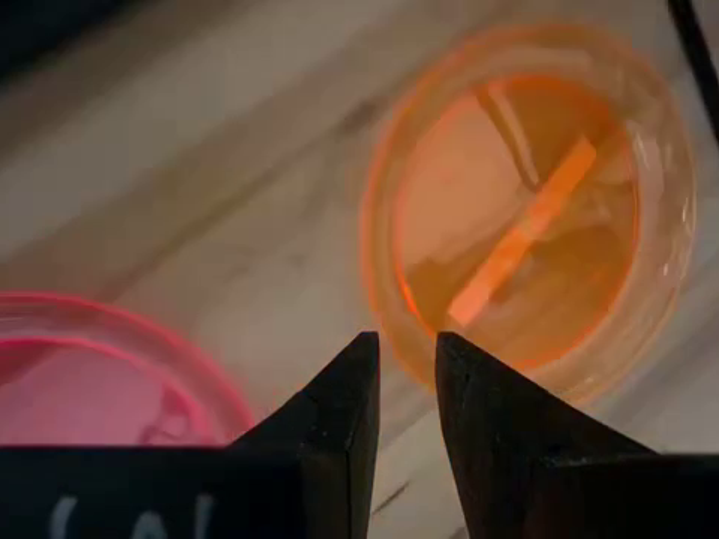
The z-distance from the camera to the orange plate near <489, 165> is 7.5 inches.
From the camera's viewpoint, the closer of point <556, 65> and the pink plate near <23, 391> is the pink plate near <23, 391>.
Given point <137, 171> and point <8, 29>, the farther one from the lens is point <137, 171>.
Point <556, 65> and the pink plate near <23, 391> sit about 8.8 inches from each other.
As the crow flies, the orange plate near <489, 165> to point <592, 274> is 2.9 inches.
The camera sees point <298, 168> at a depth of 6.6 inches.
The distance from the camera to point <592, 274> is 8.5 inches.
